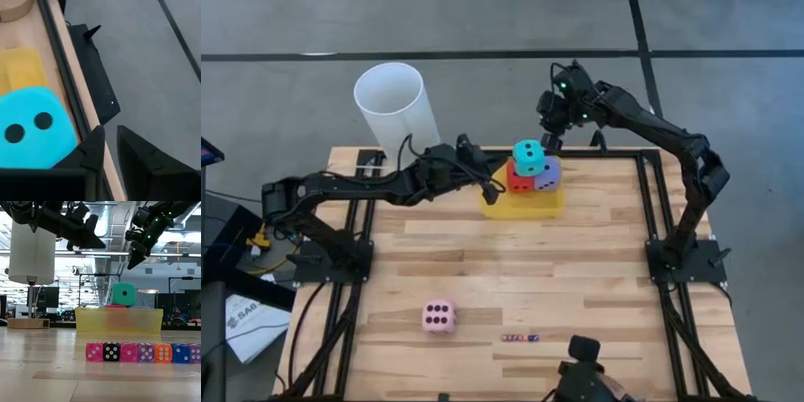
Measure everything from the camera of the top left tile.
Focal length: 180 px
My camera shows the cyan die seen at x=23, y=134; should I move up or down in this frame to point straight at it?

Down.

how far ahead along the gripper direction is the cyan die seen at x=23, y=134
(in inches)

About 1.8 inches.

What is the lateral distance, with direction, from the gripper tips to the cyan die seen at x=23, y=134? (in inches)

2.9 inches to the left.

